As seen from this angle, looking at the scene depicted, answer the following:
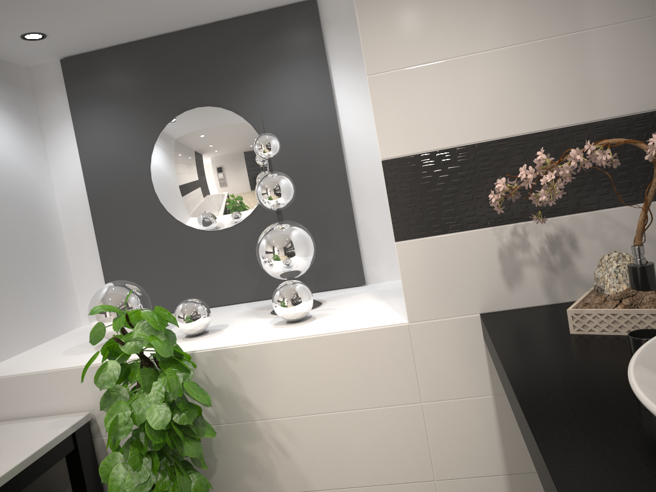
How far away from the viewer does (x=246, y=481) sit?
2.07m

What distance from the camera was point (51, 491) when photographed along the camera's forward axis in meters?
2.21

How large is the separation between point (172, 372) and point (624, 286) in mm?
1348

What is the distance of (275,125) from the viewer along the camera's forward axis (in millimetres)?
2773

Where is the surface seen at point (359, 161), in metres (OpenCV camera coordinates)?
(0.15, -0.32, 2.75)

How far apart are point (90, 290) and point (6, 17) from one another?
1.40 metres

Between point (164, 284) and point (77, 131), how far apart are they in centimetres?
91

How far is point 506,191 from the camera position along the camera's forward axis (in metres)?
1.71

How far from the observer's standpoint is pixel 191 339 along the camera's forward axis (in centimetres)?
225

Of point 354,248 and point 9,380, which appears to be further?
point 354,248

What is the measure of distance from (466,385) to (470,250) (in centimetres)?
46

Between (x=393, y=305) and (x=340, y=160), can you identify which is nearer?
(x=393, y=305)

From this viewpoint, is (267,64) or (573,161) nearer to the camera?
(573,161)

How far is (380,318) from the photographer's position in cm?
205

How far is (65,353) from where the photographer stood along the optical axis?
7.91 ft

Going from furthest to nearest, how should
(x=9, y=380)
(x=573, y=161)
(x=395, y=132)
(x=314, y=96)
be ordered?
(x=314, y=96)
(x=9, y=380)
(x=395, y=132)
(x=573, y=161)

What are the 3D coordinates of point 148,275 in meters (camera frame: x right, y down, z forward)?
(-0.93, 0.25, 2.95)

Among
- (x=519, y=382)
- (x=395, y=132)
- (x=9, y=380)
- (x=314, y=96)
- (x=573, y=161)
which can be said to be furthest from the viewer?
(x=314, y=96)

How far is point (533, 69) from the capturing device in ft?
5.88

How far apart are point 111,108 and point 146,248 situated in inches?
29.0

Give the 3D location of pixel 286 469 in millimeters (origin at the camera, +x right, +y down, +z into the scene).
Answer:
(-151, 874, 2046)

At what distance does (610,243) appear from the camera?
5.92 ft

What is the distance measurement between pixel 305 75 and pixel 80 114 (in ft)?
3.93
